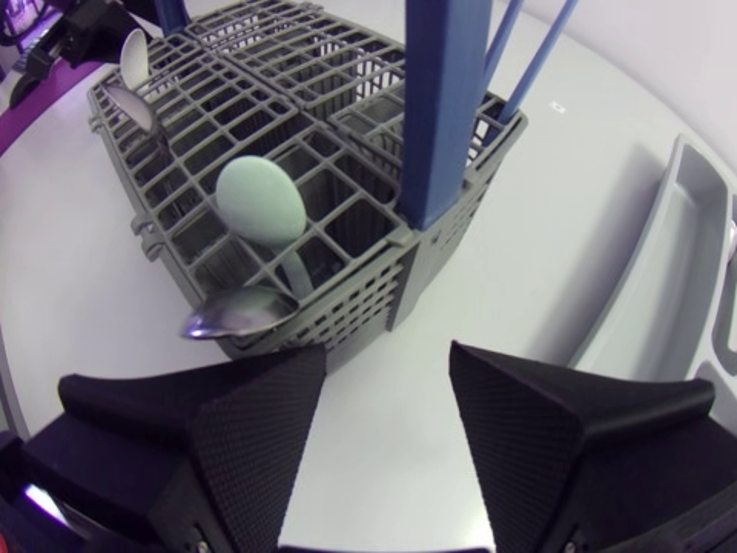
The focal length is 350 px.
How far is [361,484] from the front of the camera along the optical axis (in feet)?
0.575

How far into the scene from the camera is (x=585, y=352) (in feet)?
0.556

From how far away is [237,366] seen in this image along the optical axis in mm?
75

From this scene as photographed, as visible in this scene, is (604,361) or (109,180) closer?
(604,361)

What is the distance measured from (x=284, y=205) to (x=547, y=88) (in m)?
0.392

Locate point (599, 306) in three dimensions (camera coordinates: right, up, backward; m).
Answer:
(0.173, -0.025, -0.221)

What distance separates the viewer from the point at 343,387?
0.654 feet

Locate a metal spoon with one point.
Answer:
(228, 317)

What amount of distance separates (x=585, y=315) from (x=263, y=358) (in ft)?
0.747

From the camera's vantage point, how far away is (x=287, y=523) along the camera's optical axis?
16.3 centimetres

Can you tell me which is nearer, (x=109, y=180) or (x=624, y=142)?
(x=109, y=180)

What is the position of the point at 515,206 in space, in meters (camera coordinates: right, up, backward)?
(0.116, 0.055, -0.257)

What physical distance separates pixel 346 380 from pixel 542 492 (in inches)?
6.16

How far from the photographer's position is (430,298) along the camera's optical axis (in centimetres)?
22.3

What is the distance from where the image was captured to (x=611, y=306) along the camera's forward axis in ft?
0.583

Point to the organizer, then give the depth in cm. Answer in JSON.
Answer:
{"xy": [690, 231], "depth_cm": 25.2}

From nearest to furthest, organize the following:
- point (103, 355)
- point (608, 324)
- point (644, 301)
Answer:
point (608, 324) < point (103, 355) < point (644, 301)

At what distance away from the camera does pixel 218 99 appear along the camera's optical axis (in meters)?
0.138

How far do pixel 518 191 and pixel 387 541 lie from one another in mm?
273
